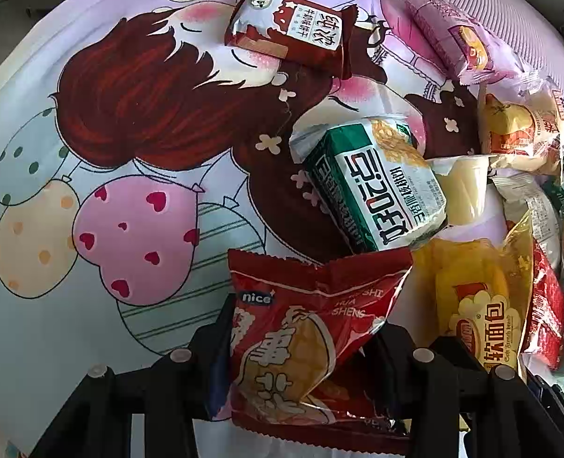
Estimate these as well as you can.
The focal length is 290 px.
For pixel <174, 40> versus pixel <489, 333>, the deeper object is pixel <174, 40>.
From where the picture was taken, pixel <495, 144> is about 14 centimetres away.
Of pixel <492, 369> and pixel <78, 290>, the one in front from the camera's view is pixel <492, 369>.
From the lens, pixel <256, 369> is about 8 centimetres away.
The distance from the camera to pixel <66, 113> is 12 centimetres.
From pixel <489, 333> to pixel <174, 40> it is 22 centimetres.
